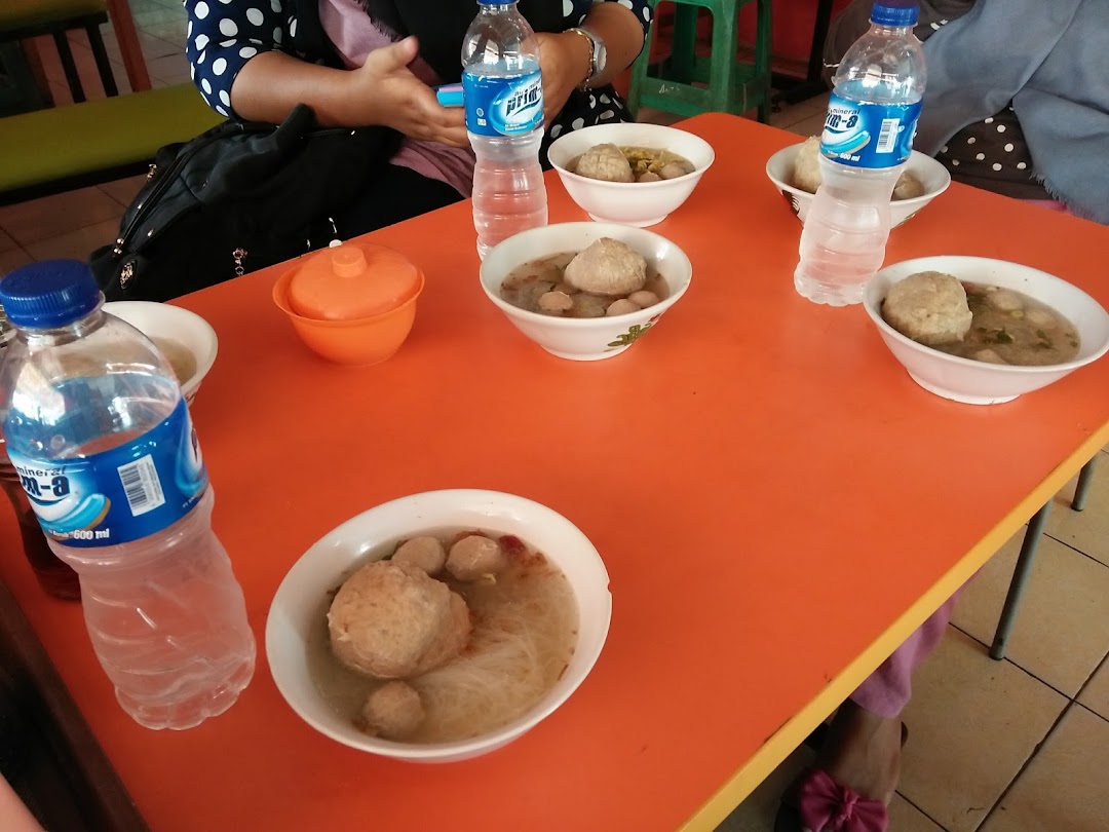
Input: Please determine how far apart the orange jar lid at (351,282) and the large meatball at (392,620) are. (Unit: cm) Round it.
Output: 30cm
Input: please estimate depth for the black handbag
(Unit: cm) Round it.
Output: 108cm
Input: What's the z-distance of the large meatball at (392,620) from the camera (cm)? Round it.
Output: 53cm
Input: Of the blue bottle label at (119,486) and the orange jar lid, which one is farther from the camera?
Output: The orange jar lid
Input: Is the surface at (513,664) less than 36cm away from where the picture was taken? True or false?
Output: False
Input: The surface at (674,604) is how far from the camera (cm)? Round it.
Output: 59cm
